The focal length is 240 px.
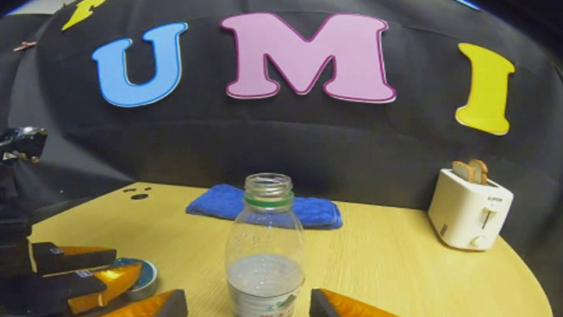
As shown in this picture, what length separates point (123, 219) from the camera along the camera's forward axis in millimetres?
448

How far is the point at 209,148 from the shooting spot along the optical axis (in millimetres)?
611

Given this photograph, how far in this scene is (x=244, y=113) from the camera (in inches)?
21.76

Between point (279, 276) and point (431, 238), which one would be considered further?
point (431, 238)

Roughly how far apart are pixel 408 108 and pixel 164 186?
73.2 cm

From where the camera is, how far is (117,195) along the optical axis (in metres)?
0.601

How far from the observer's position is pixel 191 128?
0.589 metres

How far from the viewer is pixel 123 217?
0.460 m

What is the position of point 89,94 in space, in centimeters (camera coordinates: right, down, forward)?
(-56.4, -29.0, 51.5)

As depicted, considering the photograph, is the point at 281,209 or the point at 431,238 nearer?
the point at 281,209

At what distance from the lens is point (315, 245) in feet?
1.290

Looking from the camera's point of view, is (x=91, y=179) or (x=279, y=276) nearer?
(x=279, y=276)

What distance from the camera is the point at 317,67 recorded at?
478mm

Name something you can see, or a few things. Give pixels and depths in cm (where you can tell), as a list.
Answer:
- folded blue cloth (300, 208): 50.8 cm
- wooden table (411, 277): 29.2 cm
- water bottle (264, 258)
- white toaster (469, 211)

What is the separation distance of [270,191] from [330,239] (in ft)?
1.020

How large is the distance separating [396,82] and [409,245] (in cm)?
40.2

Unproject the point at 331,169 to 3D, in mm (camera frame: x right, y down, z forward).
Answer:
(124, 27, 578)

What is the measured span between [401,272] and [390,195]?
0.968 feet
